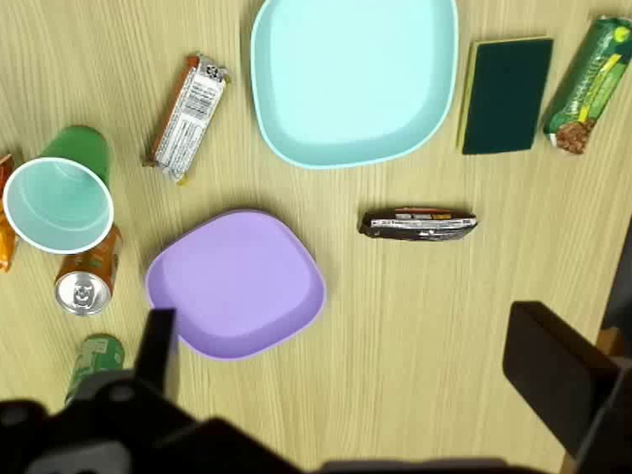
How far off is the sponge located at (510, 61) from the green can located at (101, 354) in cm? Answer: 53.2
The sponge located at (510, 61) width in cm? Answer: 7.7
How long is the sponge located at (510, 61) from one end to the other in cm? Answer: 10.8
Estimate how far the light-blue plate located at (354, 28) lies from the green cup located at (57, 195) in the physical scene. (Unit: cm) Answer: 32.3
